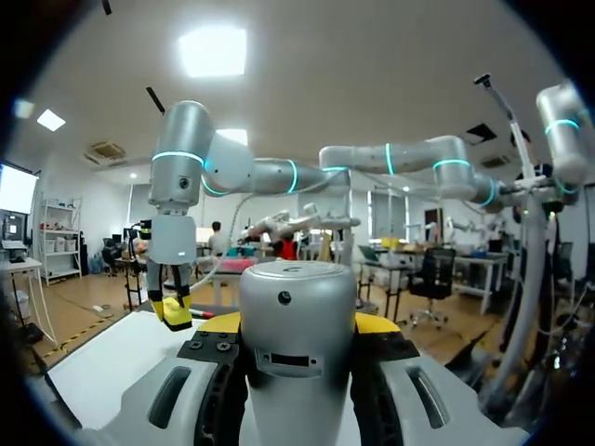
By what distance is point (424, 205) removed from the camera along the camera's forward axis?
191.43 inches

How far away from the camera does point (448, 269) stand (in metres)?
1.77

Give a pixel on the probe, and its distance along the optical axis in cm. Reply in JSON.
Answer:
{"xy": [298, 344], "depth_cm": 6.6}

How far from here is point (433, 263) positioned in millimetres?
2015

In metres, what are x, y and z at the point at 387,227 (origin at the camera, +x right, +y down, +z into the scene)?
(2.172, -0.075, 4.722)

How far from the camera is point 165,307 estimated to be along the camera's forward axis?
0.30 metres

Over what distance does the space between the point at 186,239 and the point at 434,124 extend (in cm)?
327.5

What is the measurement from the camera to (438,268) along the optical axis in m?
1.92

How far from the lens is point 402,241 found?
440.9 cm

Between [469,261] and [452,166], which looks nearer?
[452,166]

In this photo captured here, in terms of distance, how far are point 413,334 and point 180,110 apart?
2349 mm

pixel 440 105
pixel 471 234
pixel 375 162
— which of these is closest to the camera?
pixel 375 162

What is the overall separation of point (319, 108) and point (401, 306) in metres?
3.02

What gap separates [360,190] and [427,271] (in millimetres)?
3489

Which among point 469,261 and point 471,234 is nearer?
point 469,261

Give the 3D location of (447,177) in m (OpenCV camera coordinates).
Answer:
(0.404, -0.145, 0.425)

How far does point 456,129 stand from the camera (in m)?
2.08

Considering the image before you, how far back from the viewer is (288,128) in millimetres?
2742
